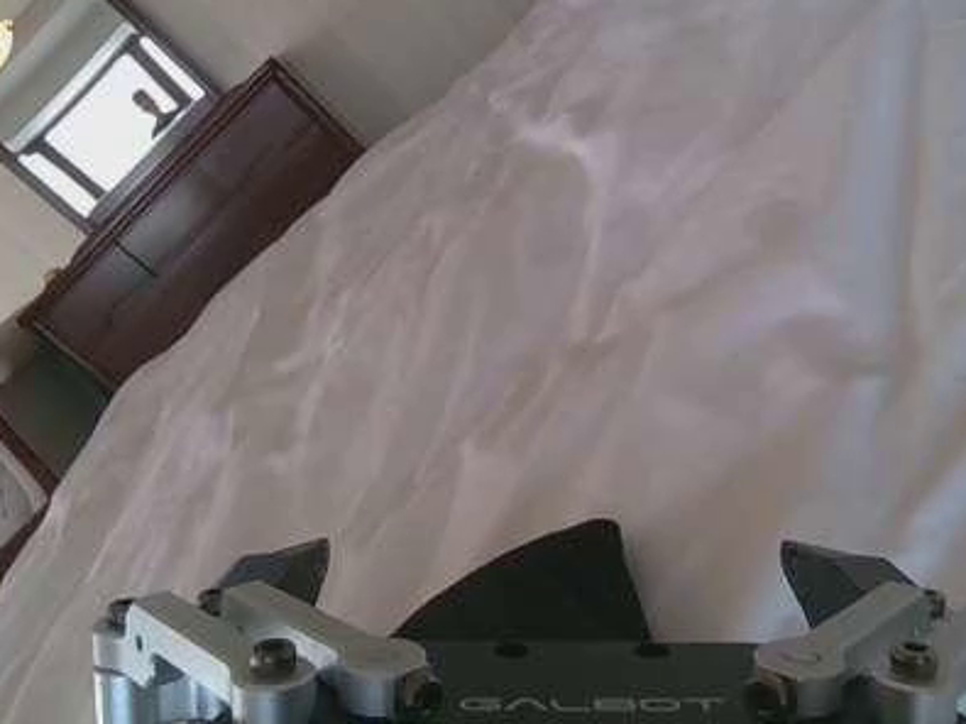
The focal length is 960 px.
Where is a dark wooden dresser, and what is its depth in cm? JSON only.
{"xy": [270, 150], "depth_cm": 298.0}
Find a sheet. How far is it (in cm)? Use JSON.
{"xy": [879, 236], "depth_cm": 35.3}
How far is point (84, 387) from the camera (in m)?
3.334
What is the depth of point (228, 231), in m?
3.023
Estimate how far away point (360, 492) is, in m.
0.550
